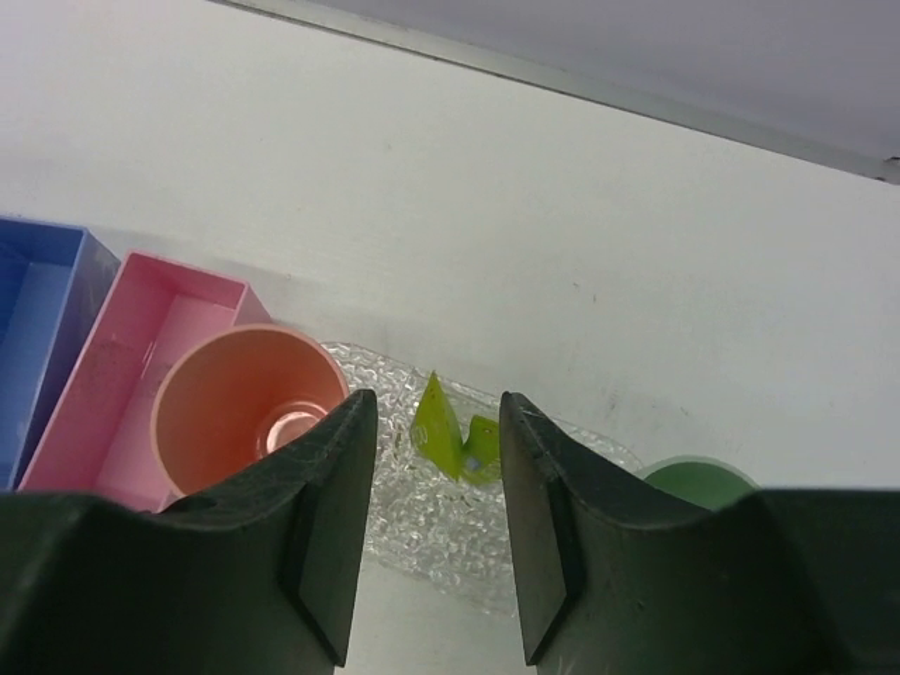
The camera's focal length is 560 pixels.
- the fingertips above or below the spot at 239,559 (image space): above
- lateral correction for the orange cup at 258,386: left
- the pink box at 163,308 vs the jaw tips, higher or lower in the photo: higher
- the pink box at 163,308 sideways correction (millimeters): left: 188
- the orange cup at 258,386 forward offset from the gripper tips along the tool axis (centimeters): 10
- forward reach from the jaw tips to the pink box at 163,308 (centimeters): 17
